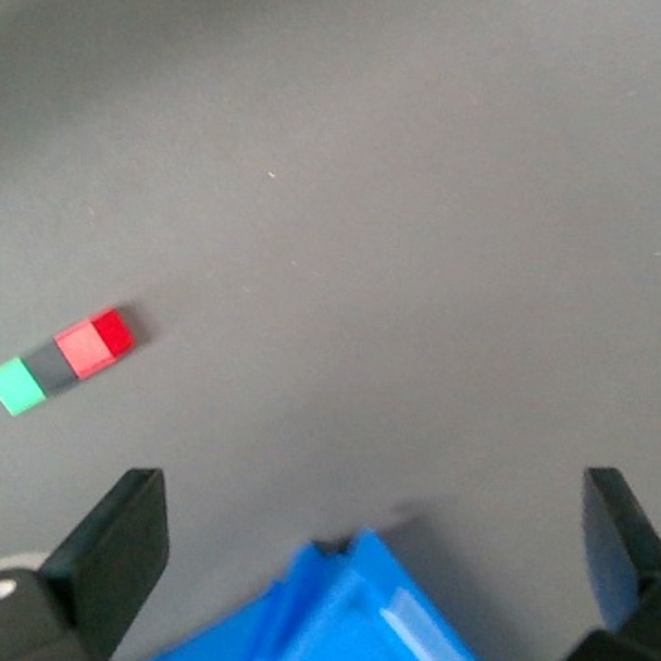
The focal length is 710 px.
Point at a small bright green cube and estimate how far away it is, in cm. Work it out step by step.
Location: (11, 382)
Edges: (1, 366), (29, 407)
Size in pixels = √((29 − 1)² + (407 − 366)²) = 50 px
Actual size ≈ 4.0 cm
Distance = focal length × actual size / size in pixels = 710 × 4.0 / 50 = 56.8 cm
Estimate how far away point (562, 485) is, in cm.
56.4
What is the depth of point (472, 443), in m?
0.563
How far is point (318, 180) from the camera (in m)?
0.528
